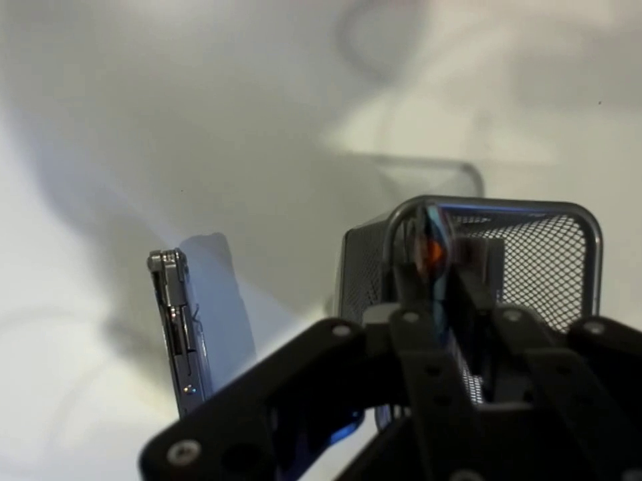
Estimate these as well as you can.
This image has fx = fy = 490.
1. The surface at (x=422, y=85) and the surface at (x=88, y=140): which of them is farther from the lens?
surface at (x=422, y=85)
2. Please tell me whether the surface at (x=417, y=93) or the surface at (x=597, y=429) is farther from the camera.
surface at (x=417, y=93)
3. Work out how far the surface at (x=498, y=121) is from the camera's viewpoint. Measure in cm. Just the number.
30.4
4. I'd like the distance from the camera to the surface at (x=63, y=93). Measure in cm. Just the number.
24.1
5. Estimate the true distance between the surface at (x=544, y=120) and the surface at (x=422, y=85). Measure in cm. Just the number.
8.9
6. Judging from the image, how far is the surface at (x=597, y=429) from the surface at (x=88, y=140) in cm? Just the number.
24.4
